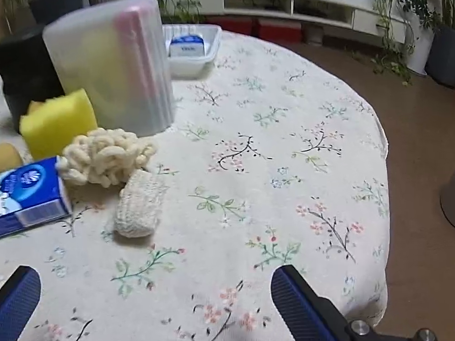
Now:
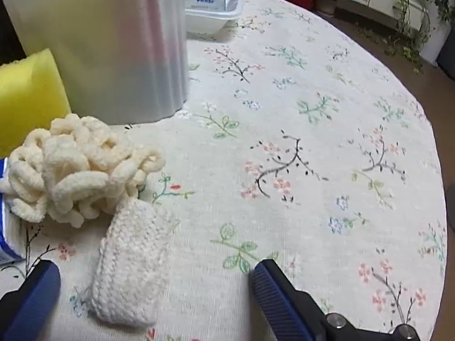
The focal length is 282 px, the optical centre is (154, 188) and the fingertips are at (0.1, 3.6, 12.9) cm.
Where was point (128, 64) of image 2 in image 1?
[133, 98]
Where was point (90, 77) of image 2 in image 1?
[109, 107]
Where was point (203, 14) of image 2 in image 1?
[186, 60]
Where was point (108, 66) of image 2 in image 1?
[120, 100]
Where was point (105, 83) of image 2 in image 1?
[119, 110]
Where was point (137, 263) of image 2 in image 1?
[142, 197]
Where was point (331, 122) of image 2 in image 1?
[278, 124]
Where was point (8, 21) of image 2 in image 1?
[51, 70]
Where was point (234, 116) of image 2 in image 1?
[205, 128]
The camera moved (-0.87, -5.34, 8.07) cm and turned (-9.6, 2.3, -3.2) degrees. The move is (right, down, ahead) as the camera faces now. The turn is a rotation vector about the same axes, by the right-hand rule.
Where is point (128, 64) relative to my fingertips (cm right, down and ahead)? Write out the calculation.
In image 1: (133, 98)
Lens distortion: too large to triangulate
Depth by eye ~ 14.4 cm
Right of the camera ~ -1.4 cm
Down from the camera ~ -6.8 cm
From the fingertips = (right, down, depth) - fingertips = (-1.4, -6.8, 14.4) - (0.1, 3.6, 12.9) = (-1.5, -10.4, 1.5) cm
Would the fingertips close on that exact spot? no
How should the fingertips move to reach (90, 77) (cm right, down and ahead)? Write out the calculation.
In image 1: (109, 107)
Lens distortion: too large to triangulate
Depth by eye ~ 15.2 cm
Right of the camera ~ -3.7 cm
Down from the camera ~ -6.5 cm
From the fingertips = (right, down, depth) - fingertips = (-3.7, -6.5, 15.2) - (0.1, 3.6, 12.9) = (-3.8, -10.1, 2.3) cm
Would the fingertips close on that exact spot? no
